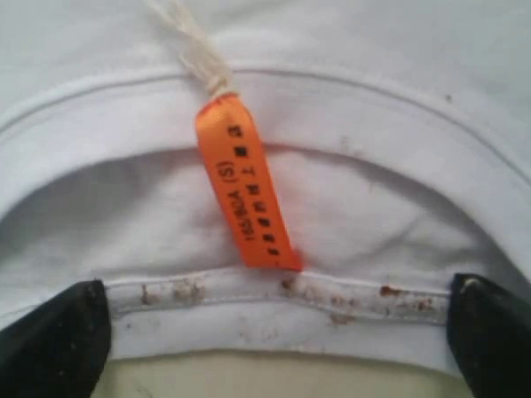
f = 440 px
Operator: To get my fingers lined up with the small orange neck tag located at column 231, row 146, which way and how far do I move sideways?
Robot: left by 0.01 meters
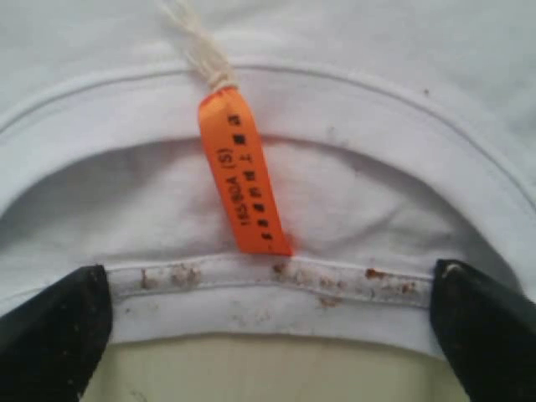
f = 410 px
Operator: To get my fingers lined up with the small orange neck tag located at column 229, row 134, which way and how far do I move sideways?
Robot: left by 0.01 meters
